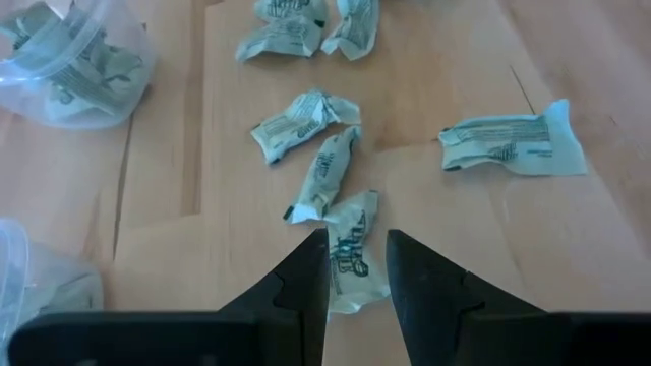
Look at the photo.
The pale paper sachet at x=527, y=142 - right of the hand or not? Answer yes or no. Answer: Yes.
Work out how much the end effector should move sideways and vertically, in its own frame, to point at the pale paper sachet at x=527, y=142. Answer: Right 7.3 cm, up 2.6 cm.
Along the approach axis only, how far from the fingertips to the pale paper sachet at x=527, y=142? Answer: Approximately 3.9 cm.
